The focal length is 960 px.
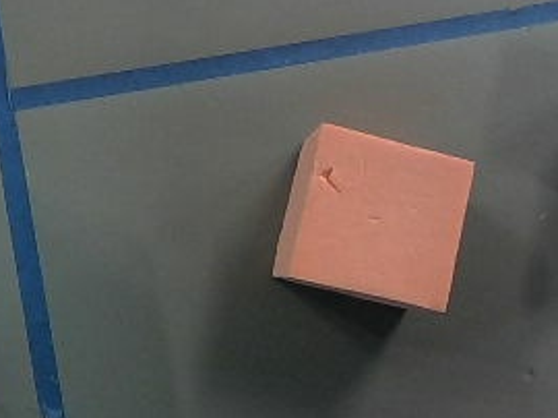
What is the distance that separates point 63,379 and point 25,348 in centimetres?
2.0

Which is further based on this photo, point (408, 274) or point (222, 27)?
point (222, 27)

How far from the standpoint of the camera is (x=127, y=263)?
412mm

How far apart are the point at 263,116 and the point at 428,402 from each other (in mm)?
144

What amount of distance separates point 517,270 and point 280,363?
11.5cm

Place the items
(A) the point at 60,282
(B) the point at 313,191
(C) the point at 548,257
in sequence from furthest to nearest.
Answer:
(C) the point at 548,257 > (A) the point at 60,282 > (B) the point at 313,191

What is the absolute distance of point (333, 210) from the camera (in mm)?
367

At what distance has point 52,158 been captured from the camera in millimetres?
410

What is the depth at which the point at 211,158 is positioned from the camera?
41.9 cm

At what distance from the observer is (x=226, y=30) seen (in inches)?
16.67

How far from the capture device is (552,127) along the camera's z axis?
0.441 metres

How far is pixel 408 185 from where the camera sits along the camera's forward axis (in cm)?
37.1

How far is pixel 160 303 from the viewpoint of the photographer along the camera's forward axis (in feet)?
1.355

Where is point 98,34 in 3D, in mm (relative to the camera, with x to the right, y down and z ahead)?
(-79, -76, 416)

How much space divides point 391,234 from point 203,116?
10.4 cm

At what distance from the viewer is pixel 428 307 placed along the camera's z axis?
370 millimetres

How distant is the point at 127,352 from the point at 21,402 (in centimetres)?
4.7

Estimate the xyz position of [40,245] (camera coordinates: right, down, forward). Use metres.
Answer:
(-0.101, 0.015, 0.408)

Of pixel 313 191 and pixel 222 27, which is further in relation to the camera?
pixel 222 27

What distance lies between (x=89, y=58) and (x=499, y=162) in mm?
189

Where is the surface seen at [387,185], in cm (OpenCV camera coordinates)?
(4.2, -0.9, 37.0)

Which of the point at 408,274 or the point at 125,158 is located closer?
the point at 408,274

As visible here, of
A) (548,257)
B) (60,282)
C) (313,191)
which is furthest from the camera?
(548,257)
